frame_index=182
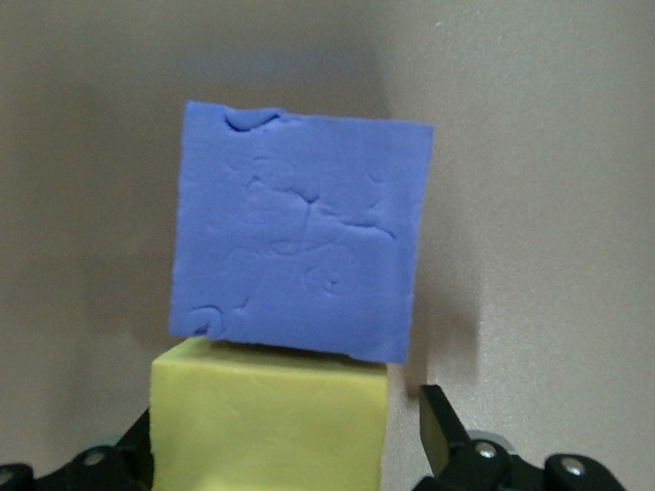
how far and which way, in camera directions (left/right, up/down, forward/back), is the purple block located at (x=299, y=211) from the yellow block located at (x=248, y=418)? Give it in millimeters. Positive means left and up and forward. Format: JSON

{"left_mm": -13, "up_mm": 53, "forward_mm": -6}

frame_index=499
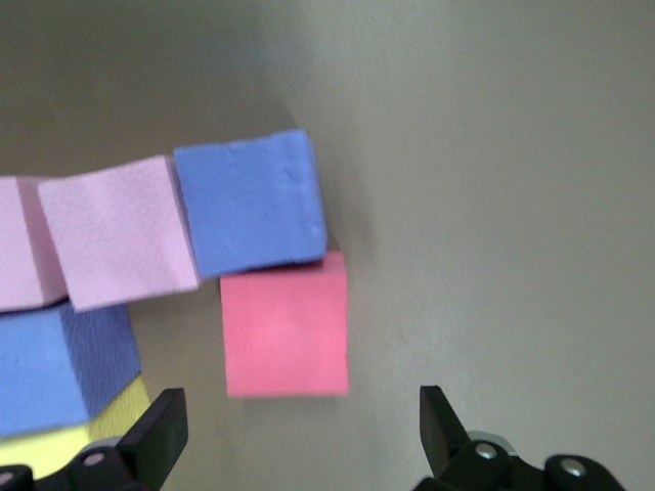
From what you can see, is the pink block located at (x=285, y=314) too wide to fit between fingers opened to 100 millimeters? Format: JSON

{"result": false}

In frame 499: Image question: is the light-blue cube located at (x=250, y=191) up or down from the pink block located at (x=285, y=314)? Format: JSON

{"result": "up"}

